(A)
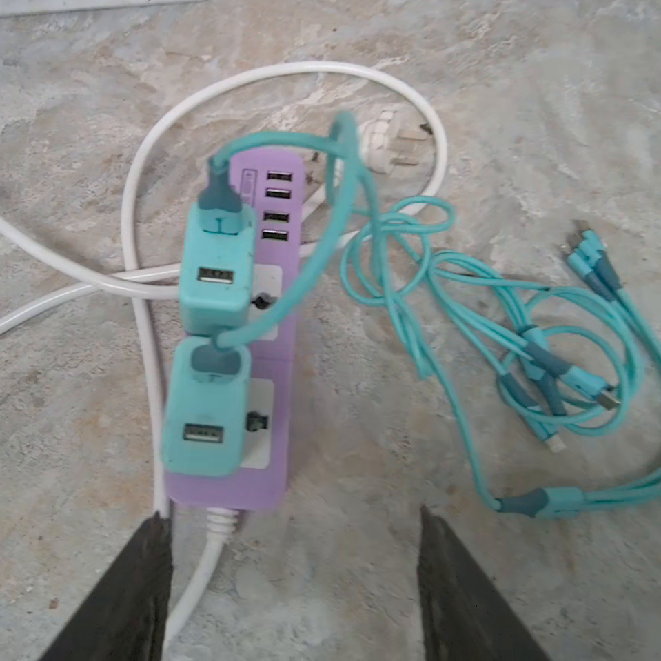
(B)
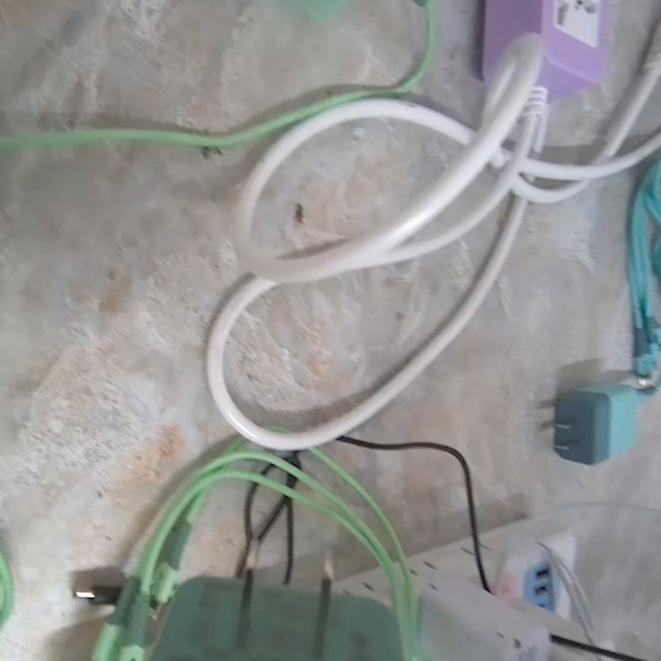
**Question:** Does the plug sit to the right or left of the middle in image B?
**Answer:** right

